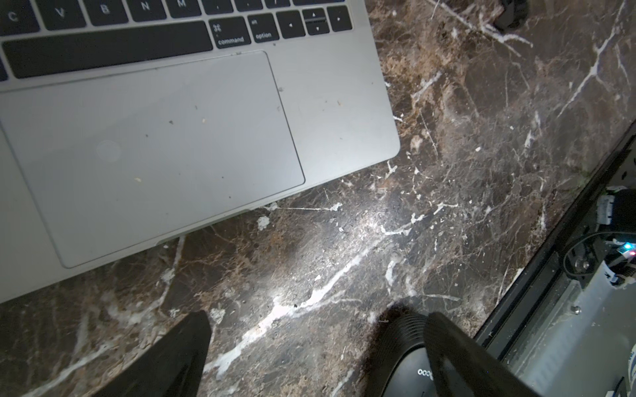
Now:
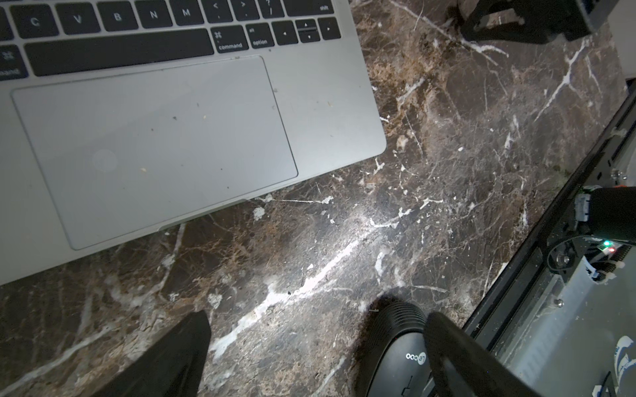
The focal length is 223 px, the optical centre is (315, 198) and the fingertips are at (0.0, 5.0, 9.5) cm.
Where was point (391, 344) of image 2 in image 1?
[402, 359]
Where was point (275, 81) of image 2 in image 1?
[280, 79]
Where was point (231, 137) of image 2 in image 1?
[232, 142]
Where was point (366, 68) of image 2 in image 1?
[379, 63]
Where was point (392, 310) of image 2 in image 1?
[404, 322]
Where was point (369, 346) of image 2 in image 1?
[378, 359]
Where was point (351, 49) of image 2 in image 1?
[363, 41]
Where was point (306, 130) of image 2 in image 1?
[314, 131]
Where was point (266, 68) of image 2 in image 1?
[271, 65]
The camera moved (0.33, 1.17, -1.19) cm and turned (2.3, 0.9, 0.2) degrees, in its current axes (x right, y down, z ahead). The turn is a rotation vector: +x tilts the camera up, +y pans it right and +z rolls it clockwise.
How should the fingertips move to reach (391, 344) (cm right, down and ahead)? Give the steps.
In image 1: (402, 359)
Lens distortion: small
Without the rotation = (402, 359) rotated by (-2.3, -0.9, -0.2) degrees = (401, 372)
Disparity in y = 372 − 344 = 28 px
Pixels from centre = 372 − 198 = 174 px
Depth = (focal length × move down − pixels from centre × move ahead) ÷ disparity = (223 × 1.17 − 174 × (-1.19)) ÷ 28 = (260.91 − (-207.06)) ÷ 28 = 467.97 ÷ 28 = 16.7 cm
Right of the camera ≈ 5.7 cm
Down from the camera ≈ 10.3 cm
Offset = (right, down, depth) − fingertips = (5.7, 10.3, 16.7) − (0.0, 5.0, 9.5) = (5.7, 5.3, 7.2) cm
Between the fingers? no
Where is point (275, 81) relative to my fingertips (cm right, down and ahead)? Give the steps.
In image 1: (280, 79)
Lens distortion: small
Without the rotation = (280, 79) rotated by (-2.3, -0.9, -0.2) degrees = (277, 90)
Disparity in y = 90 − 81 = 9 px, too small to triangulate
Depth by eye ≈ 16.2 cm
Right of the camera ≈ -2.9 cm
Down from the camera ≈ -8.0 cm
Offset = (right, down, depth) − fingertips = (-2.9, -8.0, 16.2) − (0.0, 5.0, 9.5) = (-2.9, -13.0, 6.7) cm
Between the fingers? no
